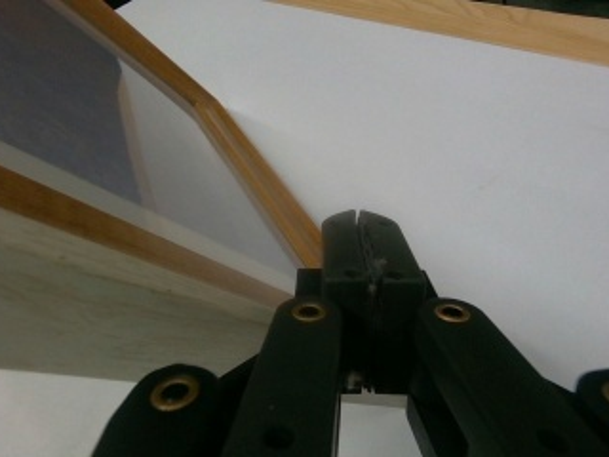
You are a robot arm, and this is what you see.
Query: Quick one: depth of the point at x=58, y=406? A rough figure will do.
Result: 8 inches
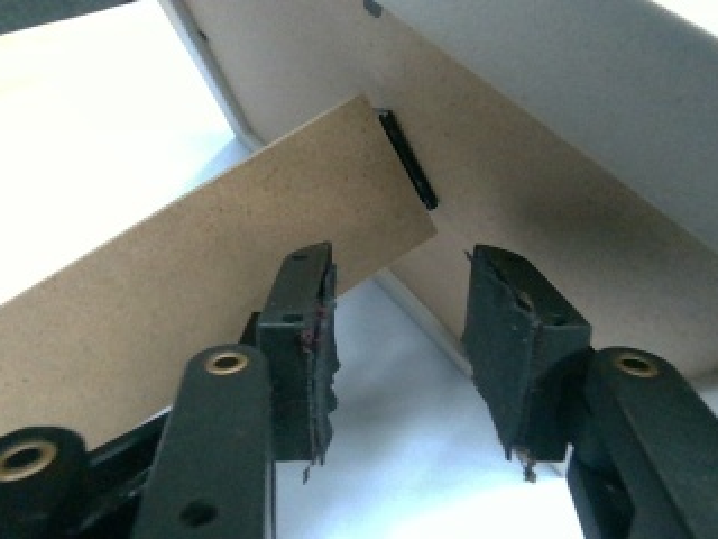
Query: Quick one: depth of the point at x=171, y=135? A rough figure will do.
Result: 11 inches
